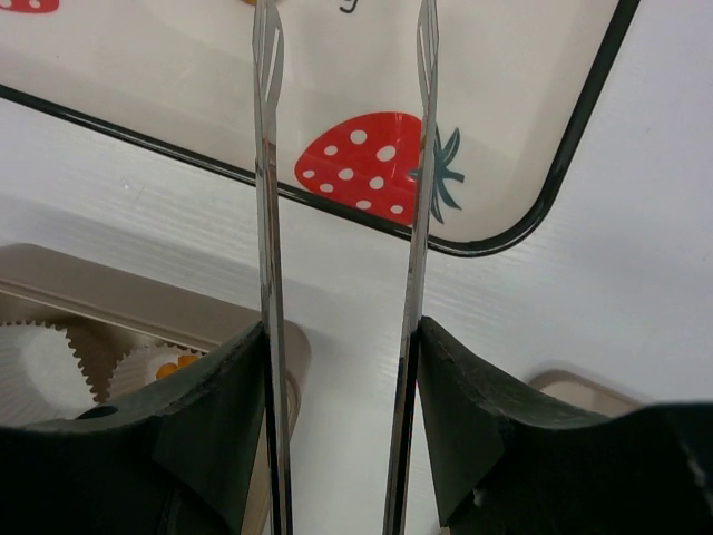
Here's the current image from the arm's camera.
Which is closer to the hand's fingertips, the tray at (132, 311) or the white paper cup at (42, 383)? The tray.
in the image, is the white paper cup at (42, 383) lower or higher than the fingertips Lower.
